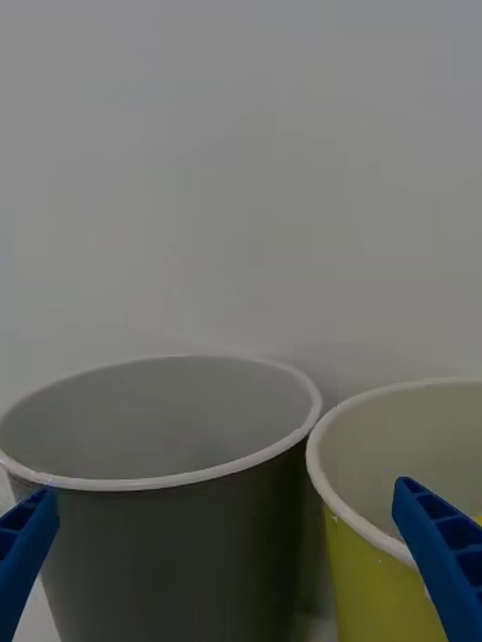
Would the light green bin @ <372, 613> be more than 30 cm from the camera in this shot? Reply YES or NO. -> NO.
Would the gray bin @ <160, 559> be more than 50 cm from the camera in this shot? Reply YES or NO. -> NO.
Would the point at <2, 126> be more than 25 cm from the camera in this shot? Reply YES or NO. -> YES.
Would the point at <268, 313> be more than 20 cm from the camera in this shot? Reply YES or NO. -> YES.
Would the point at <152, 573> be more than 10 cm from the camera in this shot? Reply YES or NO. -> YES.
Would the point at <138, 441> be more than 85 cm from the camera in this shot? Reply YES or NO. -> NO.
